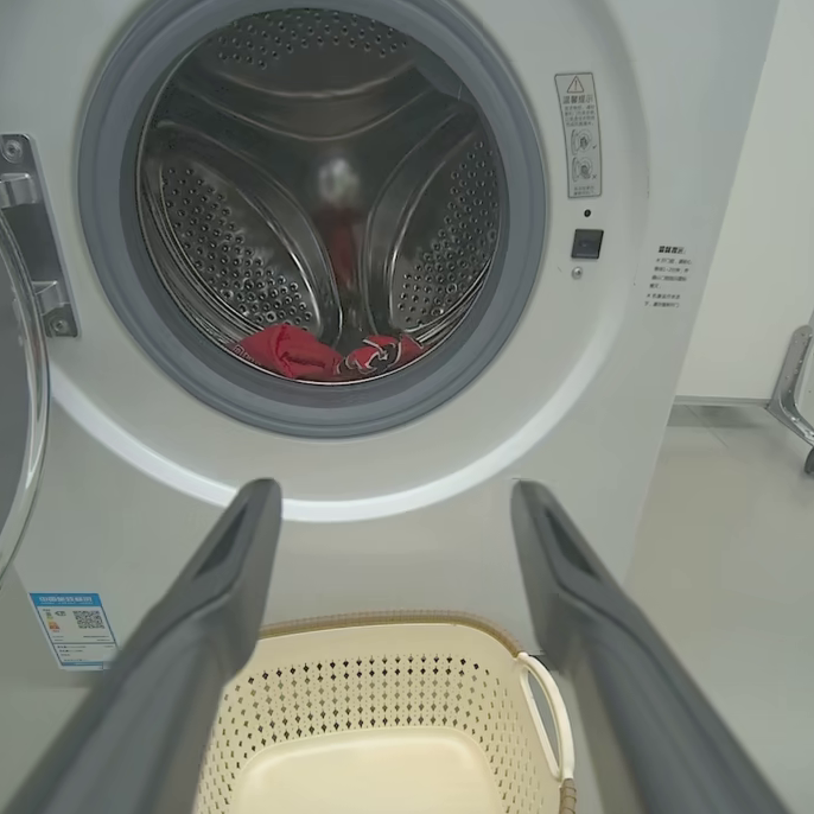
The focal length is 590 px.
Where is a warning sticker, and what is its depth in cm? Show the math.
Location: (573, 84)
Endpoints: (574, 73), (588, 197)
Apparent size = sqrt((588 - 574)^2 + (197 - 73)^2) = 125 px
Actual size: about 7.8 cm
Depth = focal length * actual size / apparent size = 590 * 7.8 / 125 = 36.8 cm
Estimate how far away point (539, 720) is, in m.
0.422
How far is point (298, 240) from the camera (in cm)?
69.6
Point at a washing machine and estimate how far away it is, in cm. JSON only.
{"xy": [119, 272], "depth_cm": 40.8}
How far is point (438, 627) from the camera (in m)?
0.501
